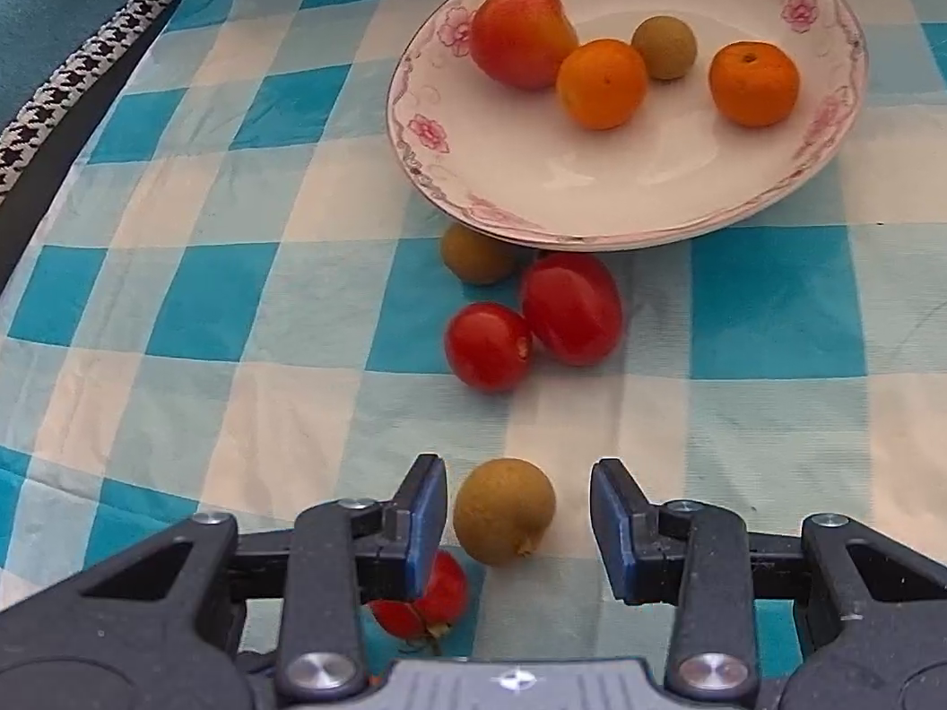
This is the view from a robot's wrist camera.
What's farther from the viewpoint: the brown-green fruit at pixel column 507, row 498 or the apple at pixel column 521, row 37?
the apple
How wide is the brown-green fruit at pixel column 507, row 498 from the gripper's point of view?
2.6 cm
